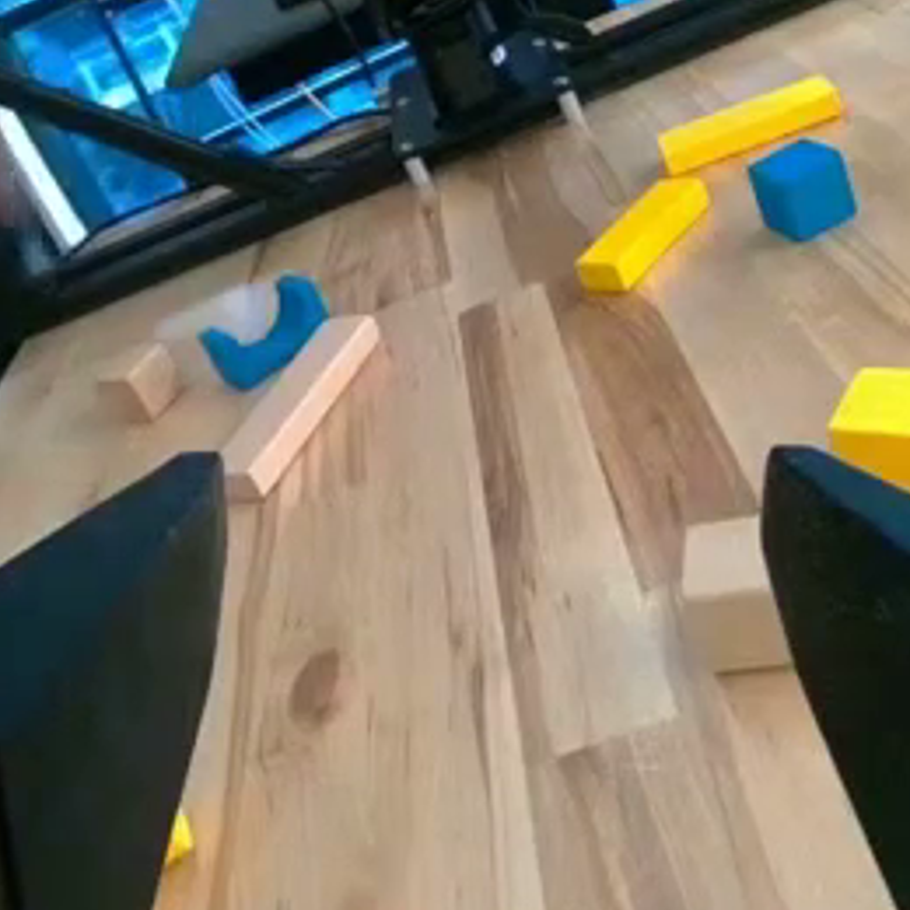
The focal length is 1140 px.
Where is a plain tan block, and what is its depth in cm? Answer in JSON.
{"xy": [733, 617], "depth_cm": 29.5}
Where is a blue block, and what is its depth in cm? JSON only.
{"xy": [803, 187], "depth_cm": 47.5}
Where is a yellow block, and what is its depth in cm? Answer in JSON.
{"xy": [792, 106], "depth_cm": 57.6}
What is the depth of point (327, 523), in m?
0.449
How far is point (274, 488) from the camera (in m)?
0.488
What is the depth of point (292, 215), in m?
0.781
